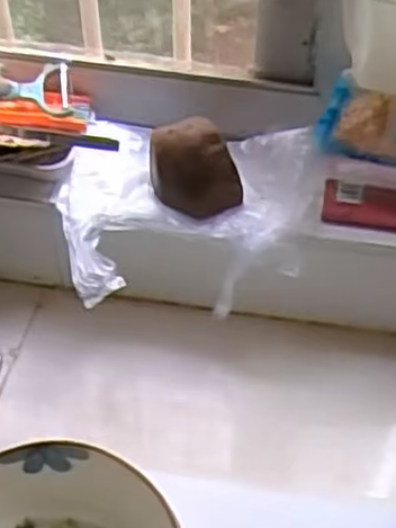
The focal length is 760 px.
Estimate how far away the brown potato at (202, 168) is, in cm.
67.6
